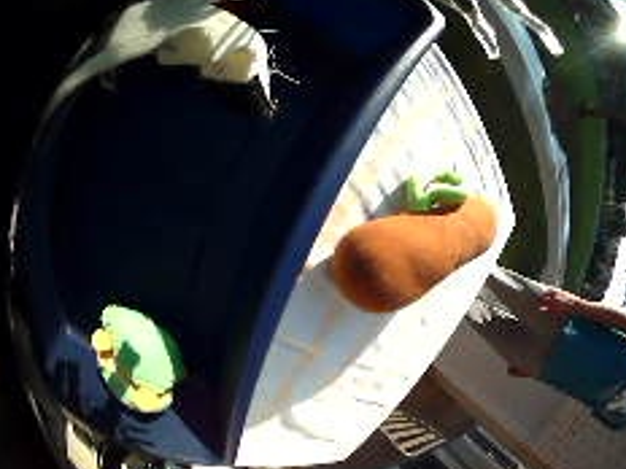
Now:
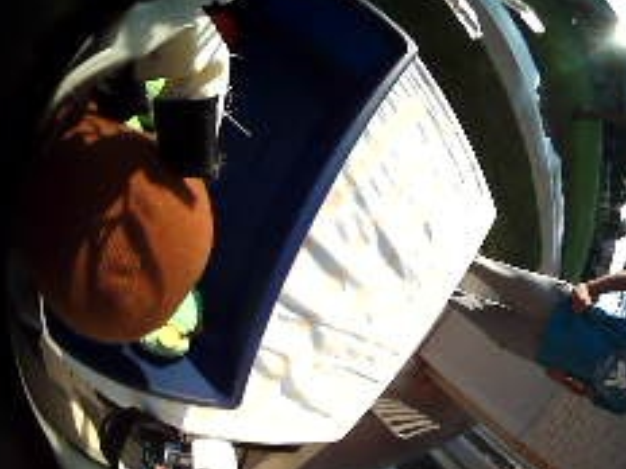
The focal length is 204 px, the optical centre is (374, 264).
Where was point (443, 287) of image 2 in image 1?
[460, 304]
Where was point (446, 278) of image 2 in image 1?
[463, 295]
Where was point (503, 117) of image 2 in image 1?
[509, 114]
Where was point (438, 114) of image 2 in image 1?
[457, 106]
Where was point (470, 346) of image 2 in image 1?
[477, 350]
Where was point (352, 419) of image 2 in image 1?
[356, 442]
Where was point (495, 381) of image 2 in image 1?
[502, 386]
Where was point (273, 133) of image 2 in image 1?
[253, 130]
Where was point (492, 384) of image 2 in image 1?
[499, 389]
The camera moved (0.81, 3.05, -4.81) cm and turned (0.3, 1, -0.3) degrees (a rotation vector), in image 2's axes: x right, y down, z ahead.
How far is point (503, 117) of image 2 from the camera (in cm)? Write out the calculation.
Same point in image 1: (509, 114)
Lens distortion: too large to triangulate
Estimated depth ≈ 144.6 cm
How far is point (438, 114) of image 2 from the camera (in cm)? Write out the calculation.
Same point in image 1: (457, 106)
Lens distortion: too large to triangulate
Estimated depth ≈ 27.5 cm
